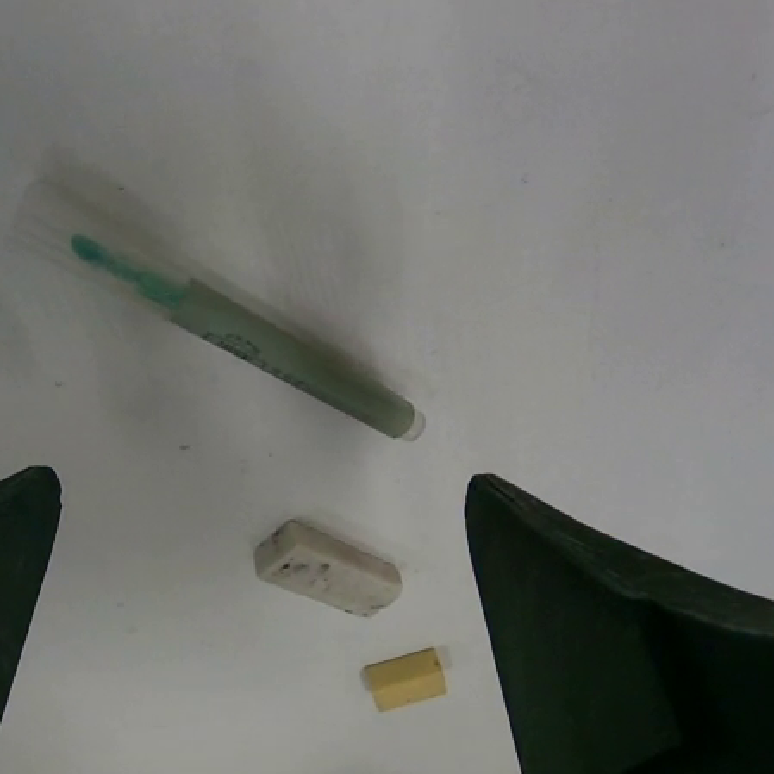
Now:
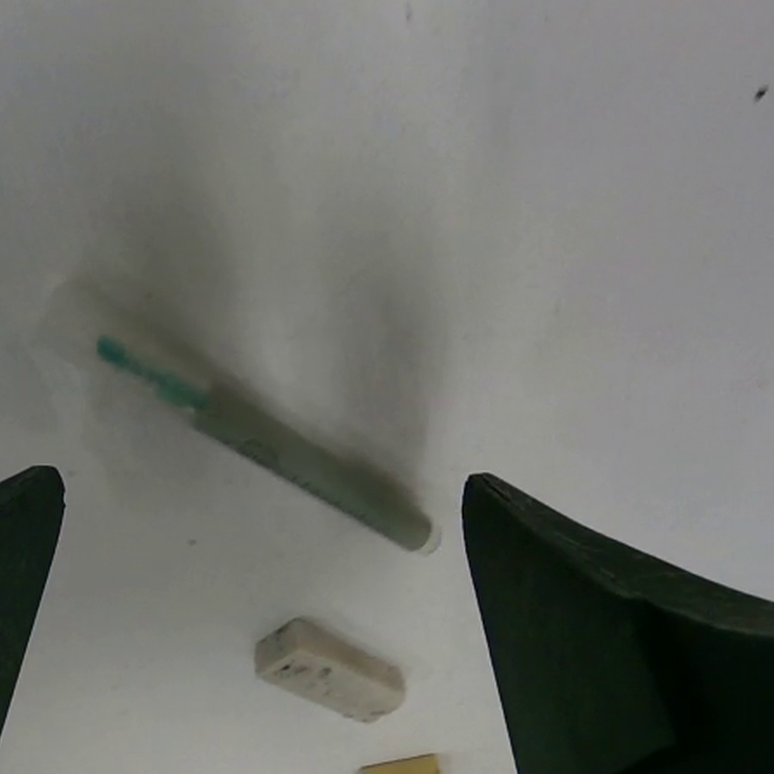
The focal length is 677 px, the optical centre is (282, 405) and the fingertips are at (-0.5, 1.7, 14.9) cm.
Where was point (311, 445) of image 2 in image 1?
[289, 336]
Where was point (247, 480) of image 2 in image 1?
[232, 375]
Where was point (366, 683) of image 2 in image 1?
[363, 576]
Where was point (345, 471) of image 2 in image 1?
[325, 361]
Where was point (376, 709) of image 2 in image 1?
[375, 603]
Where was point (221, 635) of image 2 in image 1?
[220, 539]
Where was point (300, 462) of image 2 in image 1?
[281, 356]
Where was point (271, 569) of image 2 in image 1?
[263, 469]
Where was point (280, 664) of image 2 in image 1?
[279, 564]
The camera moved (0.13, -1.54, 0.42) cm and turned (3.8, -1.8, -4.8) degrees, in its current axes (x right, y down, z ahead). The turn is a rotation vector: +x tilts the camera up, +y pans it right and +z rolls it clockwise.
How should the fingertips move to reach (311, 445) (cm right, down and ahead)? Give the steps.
Match in image 1: (289, 336)
Lens distortion: small
Corrected for the turn = (289, 336) rotated by (-3.8, 1.8, 4.8) degrees = (314, 383)
Disparity in y = 383 − 445 = -62 px
Pixels from centre = 383 − 405 = -22 px
Depth = (focal length × move down − pixels from centre × move ahead) ÷ disparity = (677 × (-1.54) − (-22) × 0.42) ÷ (-62) = (-1042.58 − (-9.24)) ÷ (-62) = -1033.34 ÷ (-62) = 16.7 cm
Right of the camera = (x − centre x) × depth ÷ focal length = (311 − 282) × 16.7 ÷ 677 = 0.7 cm
Down from the camera = (y − centre y) × depth ÷ focal length = (445 − 405) × 16.7 ÷ 677 = 1.0 cm
Offset = (right, down, depth) − fingertips = (0.7, 1.0, 16.7) − (-0.5, 1.7, 14.9) = (1.2, -0.7, 1.8) cm
Would the fingertips close on that exact spot? no
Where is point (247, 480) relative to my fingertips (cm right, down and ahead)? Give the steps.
Match in image 1: (232, 375)
Lens distortion: small
Corrected for the turn = (232, 375) rotated by (-3.8, 1.8, 4.8) degrees = (254, 417)
Disparity in y = 417 − 480 = -63 px
Pixels from centre = 417 − 405 = 12 px
Depth = (focal length × move down − pixels from centre × move ahead) ÷ disparity = (677 × (-1.54) − 12 × 0.42) ÷ (-63) = (-1042.58 − 5.04) ÷ (-63) = -1047.62 ÷ (-63) = 16.6 cm
Right of the camera = (x − centre x) × depth ÷ focal length = (247 − 282) × 16.6 ÷ 677 = -0.9 cm
Down from the camera = (y − centre y) × depth ÷ focal length = (480 − 405) × 16.6 ÷ 677 = 1.8 cm
Offset = (right, down, depth) − fingertips = (-0.9, 1.8, 16.6) − (-0.5, 1.7, 14.9) = (-0.4, 0.1, 1.7) cm
Would the fingertips close on that exact spot? maybe
